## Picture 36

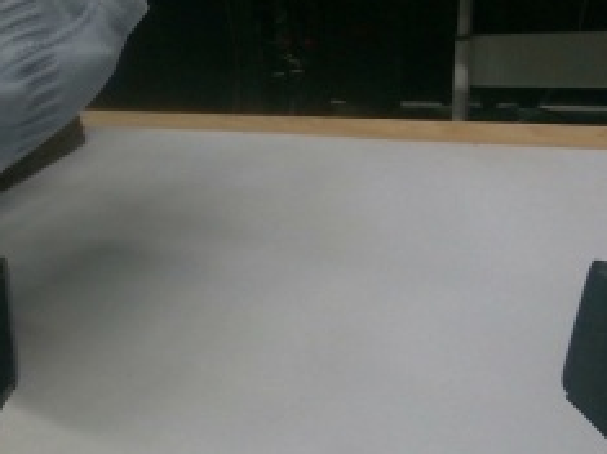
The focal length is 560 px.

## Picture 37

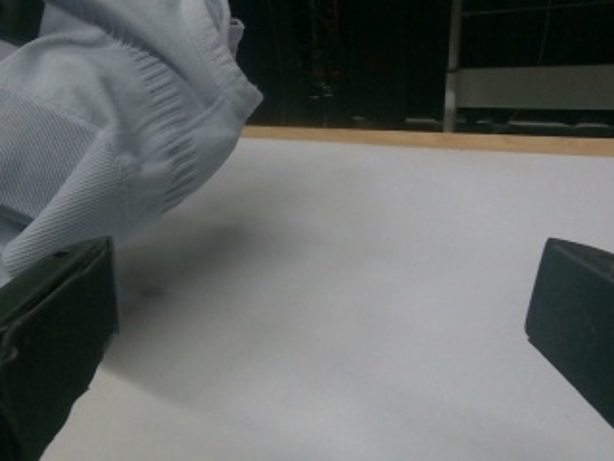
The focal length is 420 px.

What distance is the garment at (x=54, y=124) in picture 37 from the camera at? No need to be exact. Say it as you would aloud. nineteen centimetres
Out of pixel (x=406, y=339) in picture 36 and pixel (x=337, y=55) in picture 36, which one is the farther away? pixel (x=337, y=55) in picture 36
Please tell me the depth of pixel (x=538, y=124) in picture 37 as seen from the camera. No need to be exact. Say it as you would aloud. one hundred eighty-six centimetres
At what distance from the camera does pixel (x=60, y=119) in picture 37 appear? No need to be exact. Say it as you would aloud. nineteen centimetres
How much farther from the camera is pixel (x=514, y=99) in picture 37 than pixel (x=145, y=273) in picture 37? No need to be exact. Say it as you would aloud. one hundred thirty-two centimetres
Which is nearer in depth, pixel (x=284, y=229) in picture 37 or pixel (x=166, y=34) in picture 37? pixel (x=166, y=34) in picture 37
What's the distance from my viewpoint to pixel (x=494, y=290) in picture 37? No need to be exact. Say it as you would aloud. twenty-six centimetres
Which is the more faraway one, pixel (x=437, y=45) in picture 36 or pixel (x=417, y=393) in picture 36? pixel (x=437, y=45) in picture 36
